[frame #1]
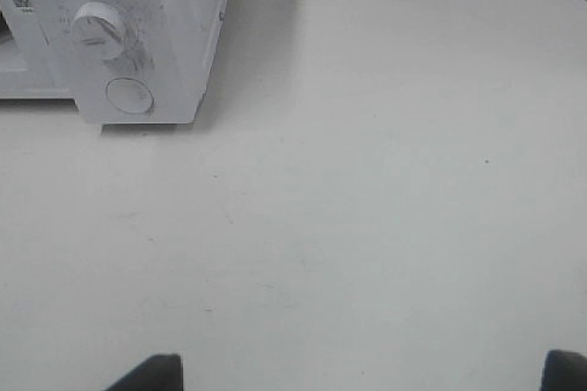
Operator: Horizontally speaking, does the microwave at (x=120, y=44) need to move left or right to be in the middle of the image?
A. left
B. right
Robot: B.
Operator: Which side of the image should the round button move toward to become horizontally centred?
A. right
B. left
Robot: A.
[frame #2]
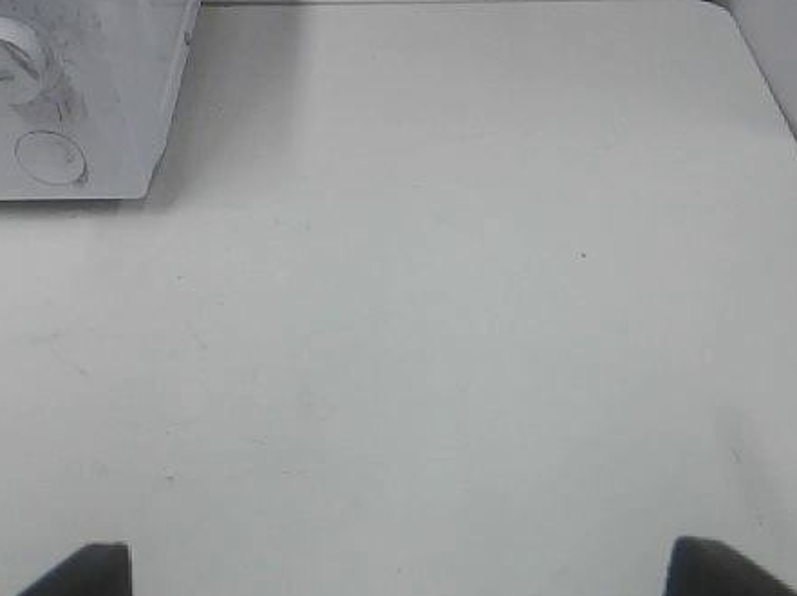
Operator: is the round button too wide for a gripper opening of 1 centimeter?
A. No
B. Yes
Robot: B.
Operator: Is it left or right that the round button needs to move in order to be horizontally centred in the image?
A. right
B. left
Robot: A.
